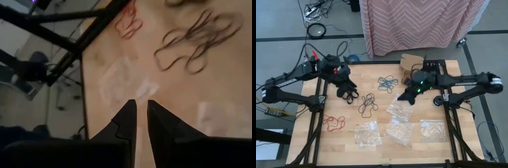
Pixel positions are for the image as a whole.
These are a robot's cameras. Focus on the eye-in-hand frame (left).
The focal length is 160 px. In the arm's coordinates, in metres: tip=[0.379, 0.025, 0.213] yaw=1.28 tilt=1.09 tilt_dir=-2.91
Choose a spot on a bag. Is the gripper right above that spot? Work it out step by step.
Bag: pixel (126, 83)
Where the gripper would land: (229, 142)
Offset right in the image ≈ -0.204 m
Offset up in the image ≈ 0.171 m
Image right, in the arm's axes = (cos(yaw), sin(yaw)) = (cos(1.28), sin(1.28)) = (0.287, 0.958)
Image up, in the arm's axes = (-sin(yaw), cos(yaw)) = (-0.958, 0.287)
Move = offset right × image right + offset up × image up = -0.204 × (0.287, 0.958) + 0.171 × (-0.958, 0.287) = (-0.222, -0.146) m
Goal = tip + move = (0.379, 0.025) + (-0.222, -0.146) = (0.157, -0.121) m
Distance to move = √((-0.222)² + (-0.146)²) = 0.266 m
Lined up (within 0.02 m)? 0.266 ≥ 0.02, so no
